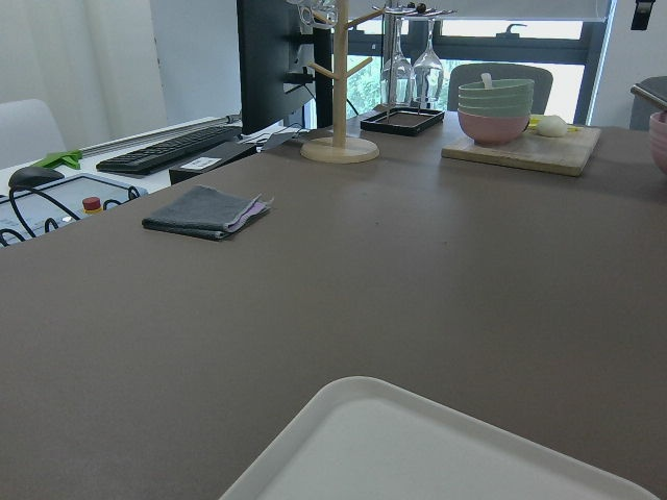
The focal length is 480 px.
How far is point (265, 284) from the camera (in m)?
0.48
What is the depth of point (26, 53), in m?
2.15
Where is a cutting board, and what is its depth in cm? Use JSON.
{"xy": [564, 155], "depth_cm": 84.4}
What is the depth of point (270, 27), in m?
0.91
